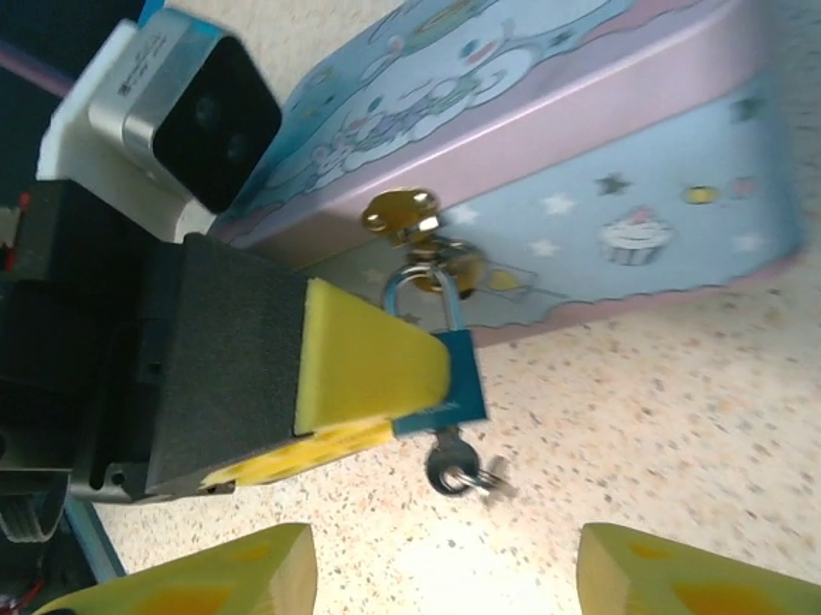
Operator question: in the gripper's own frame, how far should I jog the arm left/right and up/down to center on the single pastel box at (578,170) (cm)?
Right 3 centimetres / up 5 centimetres
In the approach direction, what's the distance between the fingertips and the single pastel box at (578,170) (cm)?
About 6 centimetres
